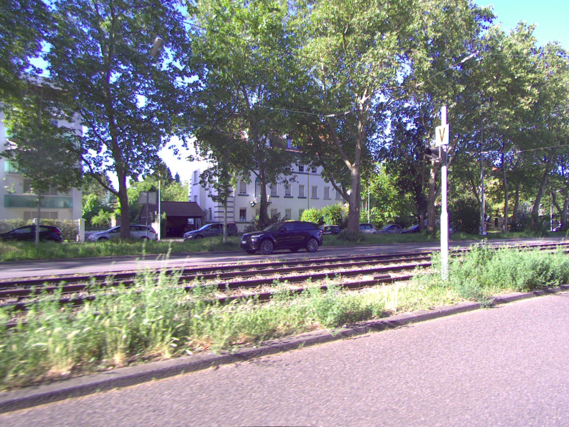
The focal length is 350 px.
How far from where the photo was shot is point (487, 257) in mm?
8299

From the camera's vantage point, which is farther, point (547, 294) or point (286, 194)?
point (286, 194)

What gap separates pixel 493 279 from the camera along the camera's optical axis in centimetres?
709

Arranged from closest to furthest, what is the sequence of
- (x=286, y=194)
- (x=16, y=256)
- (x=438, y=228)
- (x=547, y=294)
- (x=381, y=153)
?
1. (x=547, y=294)
2. (x=16, y=256)
3. (x=438, y=228)
4. (x=381, y=153)
5. (x=286, y=194)

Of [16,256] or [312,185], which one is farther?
[312,185]

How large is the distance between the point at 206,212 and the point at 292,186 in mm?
12255

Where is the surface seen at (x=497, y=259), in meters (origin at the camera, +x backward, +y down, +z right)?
(-7.55, 0.95, 4.53)

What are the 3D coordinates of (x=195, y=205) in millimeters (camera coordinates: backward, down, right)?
(-42136, -939, -10838)

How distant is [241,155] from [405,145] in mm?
24710

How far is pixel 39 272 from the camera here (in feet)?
30.8

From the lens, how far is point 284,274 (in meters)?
8.97

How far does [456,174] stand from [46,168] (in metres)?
43.9

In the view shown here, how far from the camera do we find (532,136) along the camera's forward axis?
1074 inches

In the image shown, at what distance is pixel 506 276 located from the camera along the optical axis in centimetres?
697

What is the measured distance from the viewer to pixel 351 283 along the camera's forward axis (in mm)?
8303

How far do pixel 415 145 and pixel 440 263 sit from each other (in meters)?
31.9

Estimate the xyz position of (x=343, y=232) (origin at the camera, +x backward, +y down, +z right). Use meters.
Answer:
(-25.74, 1.33, 4.30)

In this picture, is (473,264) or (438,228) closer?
(473,264)

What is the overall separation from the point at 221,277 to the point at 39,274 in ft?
16.3

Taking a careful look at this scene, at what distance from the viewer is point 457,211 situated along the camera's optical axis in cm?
3963

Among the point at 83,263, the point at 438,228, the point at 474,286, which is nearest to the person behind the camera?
the point at 474,286

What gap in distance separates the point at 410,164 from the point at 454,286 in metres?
36.7

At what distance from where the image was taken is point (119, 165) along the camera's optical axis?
2092cm
